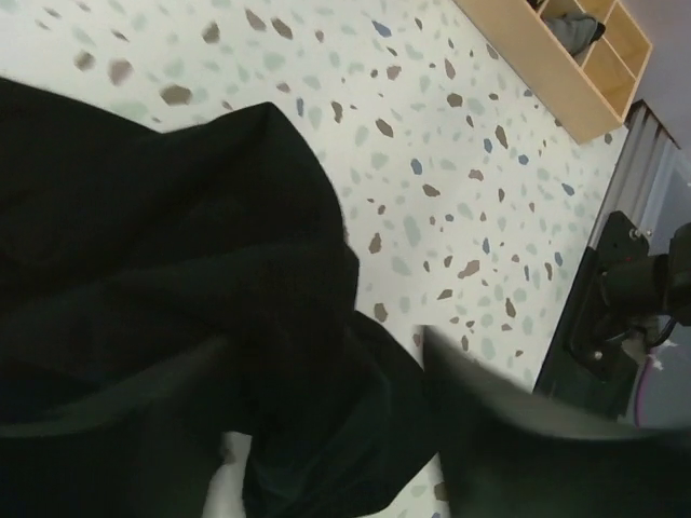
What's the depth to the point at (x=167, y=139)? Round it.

28 centimetres.

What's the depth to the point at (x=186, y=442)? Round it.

9 centimetres.

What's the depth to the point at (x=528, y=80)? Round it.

48 centimetres.

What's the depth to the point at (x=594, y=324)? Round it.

45 centimetres.

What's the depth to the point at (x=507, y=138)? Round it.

45 centimetres.

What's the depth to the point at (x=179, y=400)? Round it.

9 centimetres.

